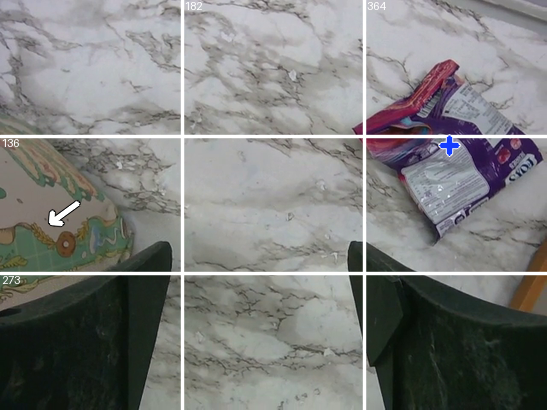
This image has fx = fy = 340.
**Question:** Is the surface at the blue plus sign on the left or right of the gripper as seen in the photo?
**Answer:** Easy: right.

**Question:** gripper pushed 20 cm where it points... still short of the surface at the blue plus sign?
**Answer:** no

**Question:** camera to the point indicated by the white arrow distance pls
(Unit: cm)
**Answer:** 22.4 cm.

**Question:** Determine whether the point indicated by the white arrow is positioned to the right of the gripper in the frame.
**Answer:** no

